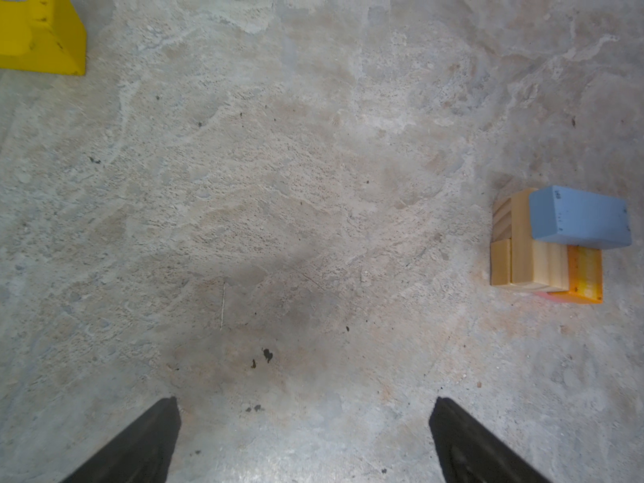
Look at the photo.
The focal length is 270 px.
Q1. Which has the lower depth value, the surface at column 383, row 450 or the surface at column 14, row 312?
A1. The surface at column 14, row 312

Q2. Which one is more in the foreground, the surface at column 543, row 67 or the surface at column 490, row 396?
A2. The surface at column 490, row 396

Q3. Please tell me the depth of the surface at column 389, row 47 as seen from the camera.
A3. 21.8 centimetres

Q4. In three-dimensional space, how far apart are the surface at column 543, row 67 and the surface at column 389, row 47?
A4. 15.6 centimetres

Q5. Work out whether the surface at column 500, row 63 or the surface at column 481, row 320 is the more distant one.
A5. The surface at column 500, row 63

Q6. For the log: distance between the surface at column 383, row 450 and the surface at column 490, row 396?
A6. 8.3 centimetres

